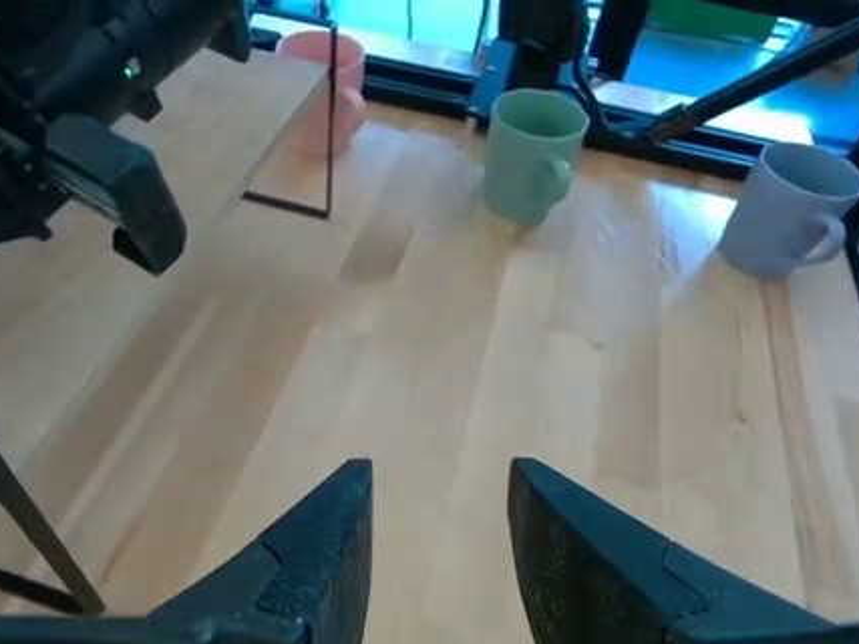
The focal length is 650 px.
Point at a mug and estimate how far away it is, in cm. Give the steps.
Position in the image: (799, 240)
Endpoints: (766, 277), (823, 149)
Apparent size = √((823 − 766)² + (277 − 149)²) = 140 px
Actual size ≈ 12.4 cm
Distance from the camera = focal length × actual size / apparent size = 650 × 12.4 / 140 = 57.6 cm
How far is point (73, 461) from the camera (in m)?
0.44
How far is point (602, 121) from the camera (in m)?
0.73
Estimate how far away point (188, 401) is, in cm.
48.3
